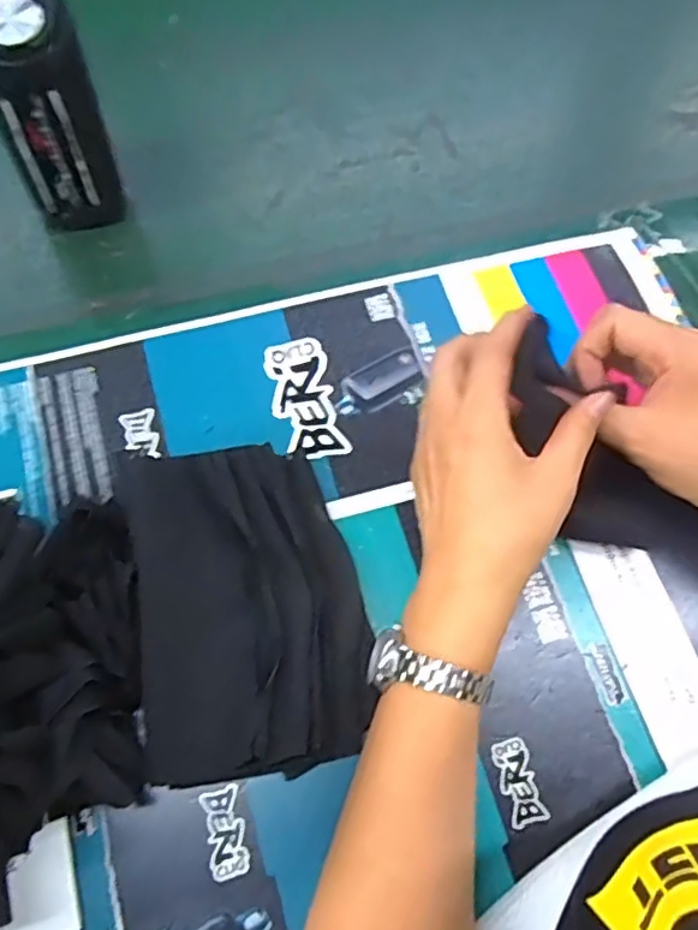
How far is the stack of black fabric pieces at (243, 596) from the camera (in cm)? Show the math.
Endpoints: (249, 445), (247, 779)
Physical size ≈ 17.8 cm
Size in pixels = √((249 − 247)² + (779 − 445)²) = 334 px
Focal length ≈ 690 px
Depth = focal length × physical size ÷ size in pixels = 690 × 17.8 ÷ 334 = 36.8 cm
